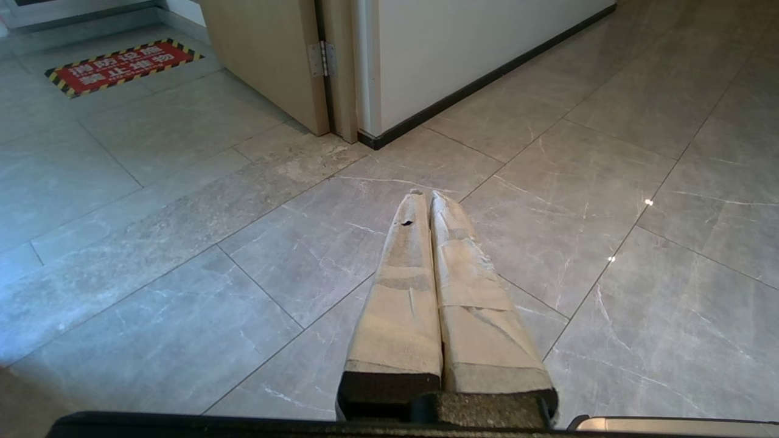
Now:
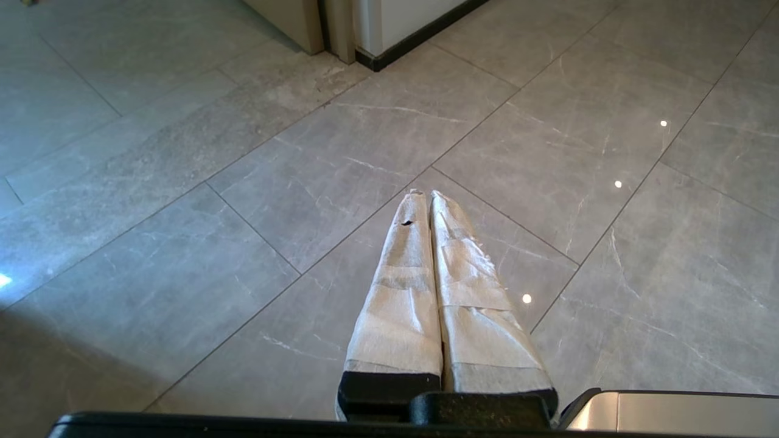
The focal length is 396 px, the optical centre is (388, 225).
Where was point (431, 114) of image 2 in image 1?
[425, 185]
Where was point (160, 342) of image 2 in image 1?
[163, 394]
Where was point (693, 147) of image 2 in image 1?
[665, 213]
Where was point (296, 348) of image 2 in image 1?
[297, 400]
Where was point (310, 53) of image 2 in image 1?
[317, 134]
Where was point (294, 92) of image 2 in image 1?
[302, 167]
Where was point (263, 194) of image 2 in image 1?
[270, 255]
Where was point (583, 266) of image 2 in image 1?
[573, 320]
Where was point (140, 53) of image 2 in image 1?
[165, 135]
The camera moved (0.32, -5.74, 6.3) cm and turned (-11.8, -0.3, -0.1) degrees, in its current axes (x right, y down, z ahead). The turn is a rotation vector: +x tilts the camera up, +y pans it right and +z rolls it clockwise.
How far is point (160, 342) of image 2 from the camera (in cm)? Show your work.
Same point in image 1: (163, 394)
Lens distortion: small
Corrected for the turn = (163, 394) rotated by (11.8, 0.3, 0.1) degrees = (179, 304)
Disparity in y = 304 - 342 = -38 px
Pixels from centre = 304 - 225 = 79 px
Depth = (focal length * move down - pixels from centre * move ahead) / disparity = (396 * (-5.74) - 79 * 6.3) / (-38) = (-2273.04 - 497.7) / (-38) = -2770.74 / (-38) = 72.9 cm
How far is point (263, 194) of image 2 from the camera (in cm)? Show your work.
Same point in image 1: (270, 255)
Lens distortion: small
Corrected for the turn = (270, 255) rotated by (11.8, 0.3, 0.1) degrees = (272, 173)
Disparity in y = 173 - 194 = -21 px
Pixels from centre = 173 - 225 = -52 px
Depth = (focal length * move down - pixels from centre * move ahead) / disparity = (396 * (-5.74) - (-52) * 6.3) / (-21) = (-2273.04 - (-327.6)) / (-21) = -1945.44 / (-21) = 92.6 cm
